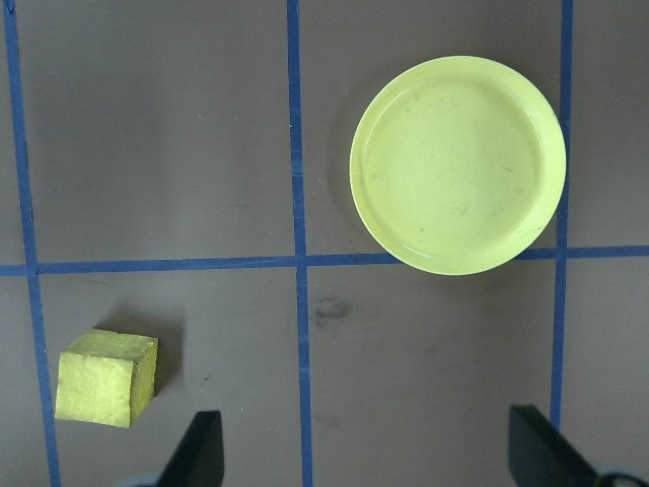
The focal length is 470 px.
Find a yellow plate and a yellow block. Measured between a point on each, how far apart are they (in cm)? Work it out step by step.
Yellow plate: pixel (458, 157), depth ≈ 41.3 cm
Yellow block: pixel (106, 369), depth ≈ 37.6 cm
Gap across the image ≈ 34.2 cm
Depth gap = 41.3 - 37.6 = 3.7 cm
Total distance = √(gap across the image² + depth gap²) = √(34.2² + 3.7²) = 34.4 cm
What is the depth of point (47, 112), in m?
0.406
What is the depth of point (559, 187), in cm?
40.3
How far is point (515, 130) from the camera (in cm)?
41.0
